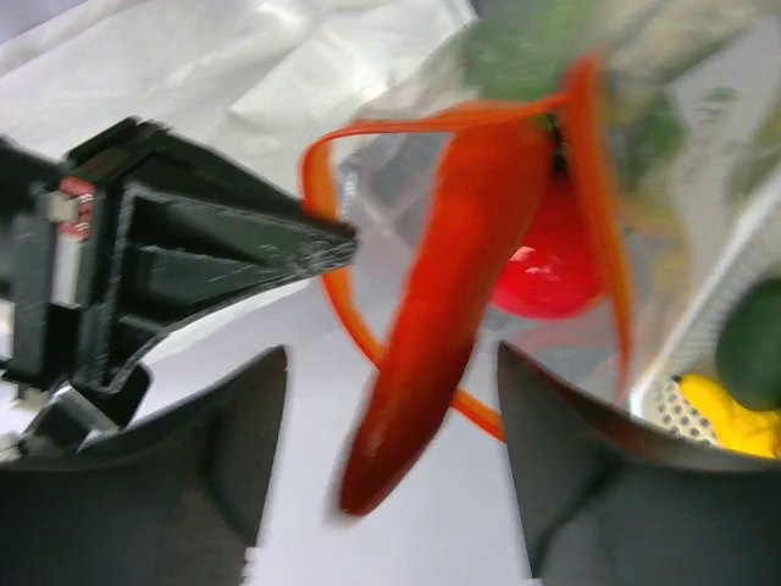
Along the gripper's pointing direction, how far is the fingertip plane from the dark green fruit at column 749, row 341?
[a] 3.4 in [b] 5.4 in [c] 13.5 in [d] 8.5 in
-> [a] 3.4 in
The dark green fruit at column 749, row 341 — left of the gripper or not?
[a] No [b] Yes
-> [a] No
